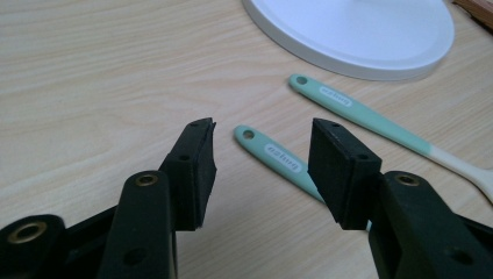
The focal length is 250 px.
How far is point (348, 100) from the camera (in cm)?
17.5
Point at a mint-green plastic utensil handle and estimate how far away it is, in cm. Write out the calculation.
Location: (323, 95)
Edges: (289, 78), (430, 148)
Span in the image = √((430 − 289)² + (148 − 78)²) = 157 px
Physical span ≈ 10.6 cm
Depth = focal length × physical span / span in the image = 250 × 10.6 / 157 = 16.9 cm
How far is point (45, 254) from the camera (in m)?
0.051
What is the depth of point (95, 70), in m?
0.167
